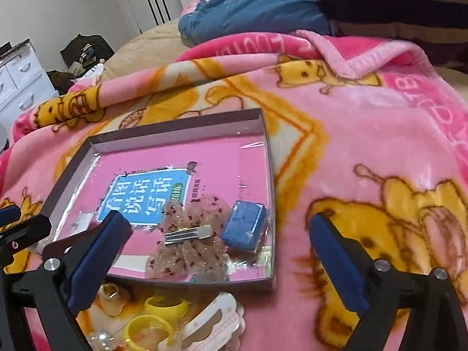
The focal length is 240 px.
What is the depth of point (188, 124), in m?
0.347
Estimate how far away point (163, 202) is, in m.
0.275
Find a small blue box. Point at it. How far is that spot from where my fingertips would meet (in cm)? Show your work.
Where the fingertips would meet: pixel (219, 216), depth ≈ 12.9 cm
Small blue box: pixel (246, 224), depth ≈ 20.1 cm
Ahead = object depth − fingertip depth = 20.1 − 12.9 = 7.2 cm
Right of the fingertips ≈ 2.4 cm
Down from the fingertips ≈ 2.8 cm
Total distance = √(ahead² + right² + down²) = √(7.2² + 2.4² + 2.8²) = 8.1 cm
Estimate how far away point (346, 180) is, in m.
0.234
